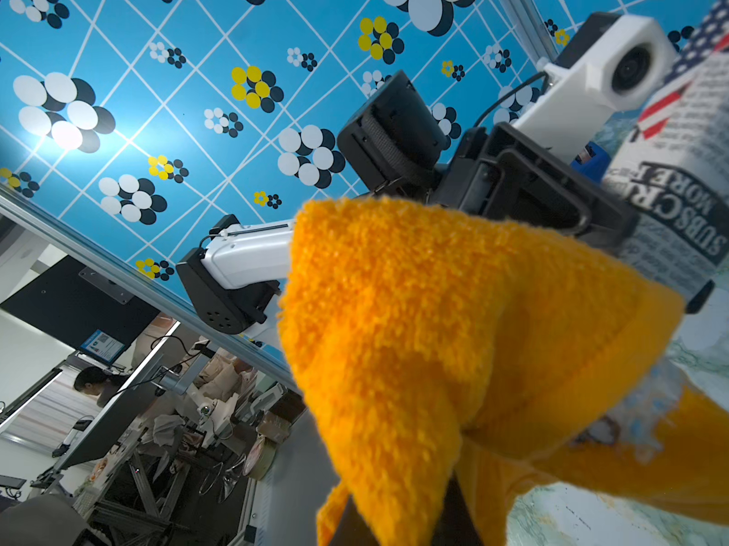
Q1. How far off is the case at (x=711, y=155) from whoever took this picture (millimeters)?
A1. The depth is 92 millimeters.

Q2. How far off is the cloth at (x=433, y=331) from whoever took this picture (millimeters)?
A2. The depth is 55 millimeters.

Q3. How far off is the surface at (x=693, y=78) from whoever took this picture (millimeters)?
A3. The depth is 98 millimeters.

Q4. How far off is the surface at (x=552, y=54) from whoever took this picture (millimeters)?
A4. The depth is 681 millimeters.

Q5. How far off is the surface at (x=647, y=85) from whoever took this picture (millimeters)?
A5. The depth is 136 millimeters.

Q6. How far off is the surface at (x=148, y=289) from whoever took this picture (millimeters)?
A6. The depth is 754 millimeters.

